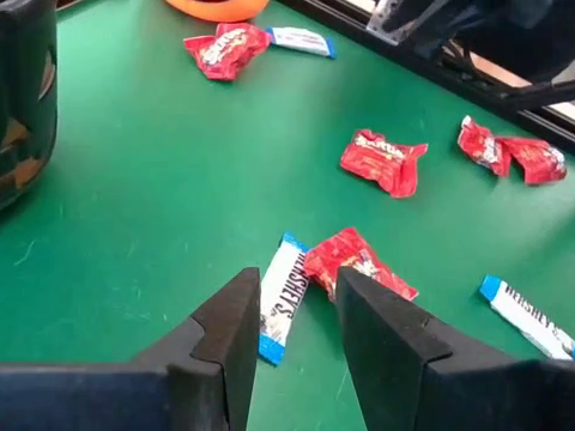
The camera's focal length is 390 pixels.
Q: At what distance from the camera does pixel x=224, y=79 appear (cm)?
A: 38.6 centimeters
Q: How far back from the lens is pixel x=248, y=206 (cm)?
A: 30.4 centimeters
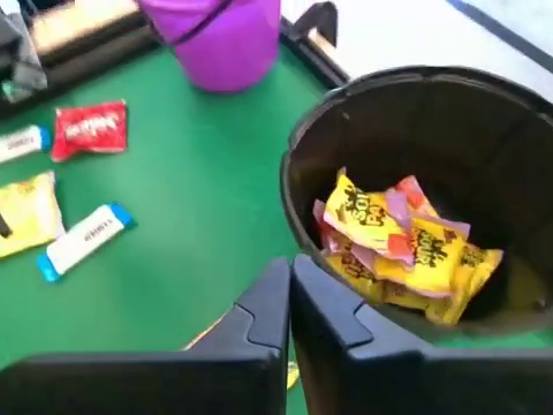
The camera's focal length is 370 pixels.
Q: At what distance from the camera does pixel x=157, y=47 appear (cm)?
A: 48.6 centimeters
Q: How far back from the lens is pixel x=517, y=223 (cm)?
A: 27.4 centimeters
